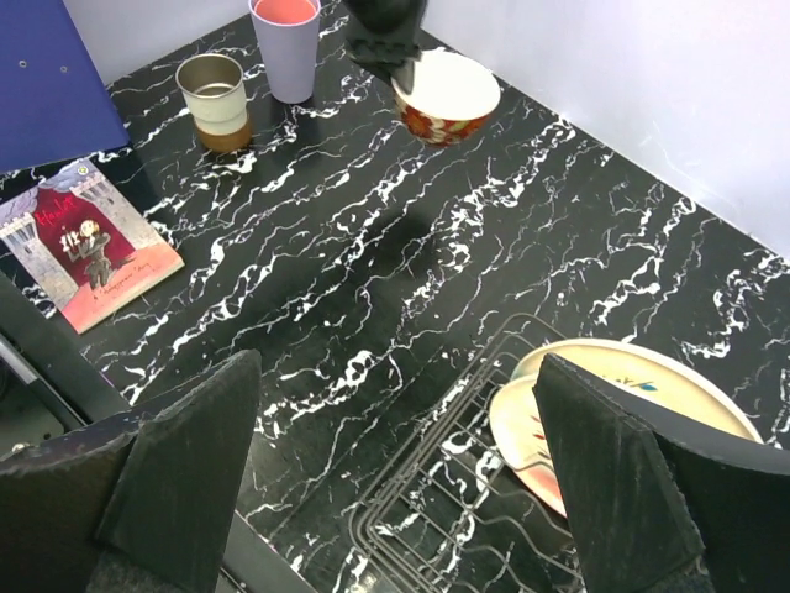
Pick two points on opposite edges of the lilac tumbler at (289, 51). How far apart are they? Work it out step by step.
True span ≈ 7.1 cm
Opposite edges: (261, 51), (316, 51)
Span in the image = 316 − 261 = 55 px
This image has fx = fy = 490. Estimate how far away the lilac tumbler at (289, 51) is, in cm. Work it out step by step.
Depth = focal length × true span ÷ span in the image = 490 × 7.1 ÷ 55 = 63.3 cm
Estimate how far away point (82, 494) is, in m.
0.067
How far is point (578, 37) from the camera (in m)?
0.658
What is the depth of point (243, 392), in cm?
13.4
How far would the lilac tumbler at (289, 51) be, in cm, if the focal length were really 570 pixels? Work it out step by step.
Depth = focal length × true span ÷ span in the image = 570 × 7.1 ÷ 55 = 73.6 cm
